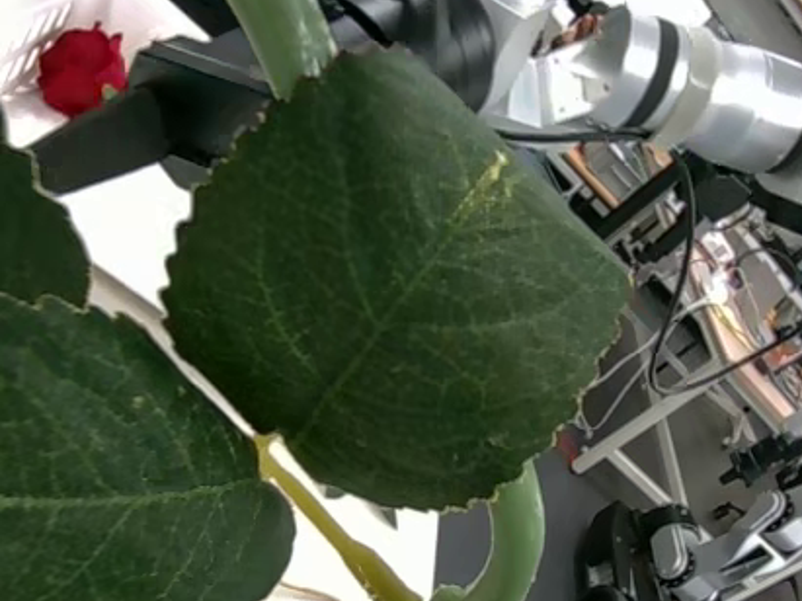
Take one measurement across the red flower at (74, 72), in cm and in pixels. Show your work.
Real span ≈ 7.2 cm
Edges: (37, 81), (123, 61)
Span in the image = √((123 - 37)² + (81 - 61)²) = 88 px
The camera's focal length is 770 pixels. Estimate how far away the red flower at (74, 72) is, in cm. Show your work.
Distance = focal length · real span / span in the image = 770 · 7.2 / 88 = 63.0 cm
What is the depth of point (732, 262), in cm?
362.8
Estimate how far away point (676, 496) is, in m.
3.169
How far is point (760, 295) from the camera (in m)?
3.714
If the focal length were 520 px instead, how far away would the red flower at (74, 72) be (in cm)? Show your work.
Distance = focal length · real span / span in the image = 520 · 7.2 / 88 = 42.5 cm
